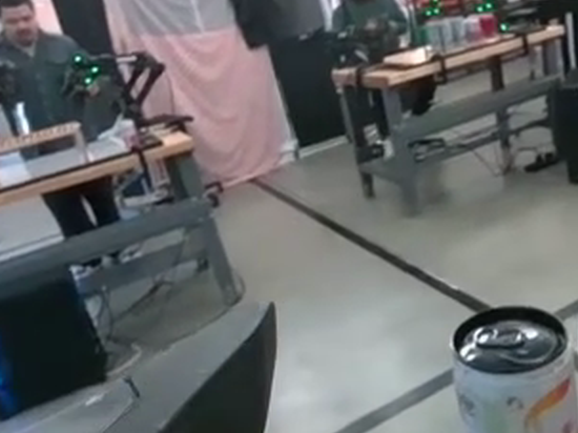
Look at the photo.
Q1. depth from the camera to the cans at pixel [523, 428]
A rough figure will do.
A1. The camera is 26 centimetres from the cans at pixel [523, 428].

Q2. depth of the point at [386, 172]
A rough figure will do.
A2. The camera is 381 centimetres from the point at [386, 172].

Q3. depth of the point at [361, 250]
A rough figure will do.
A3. The camera is 337 centimetres from the point at [361, 250].

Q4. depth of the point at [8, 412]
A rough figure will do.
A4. The camera is 274 centimetres from the point at [8, 412].

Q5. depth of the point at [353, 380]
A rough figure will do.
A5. The camera is 227 centimetres from the point at [353, 380].

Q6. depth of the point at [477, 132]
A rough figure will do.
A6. The camera is 414 centimetres from the point at [477, 132].

